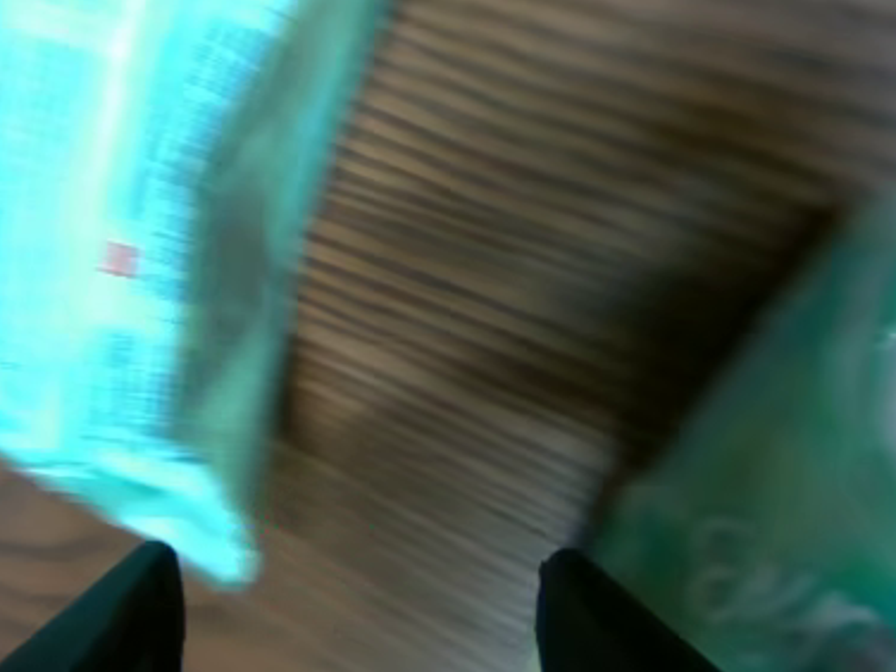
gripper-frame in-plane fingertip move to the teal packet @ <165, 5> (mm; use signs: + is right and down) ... -30, -63
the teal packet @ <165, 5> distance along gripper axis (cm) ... 5.2
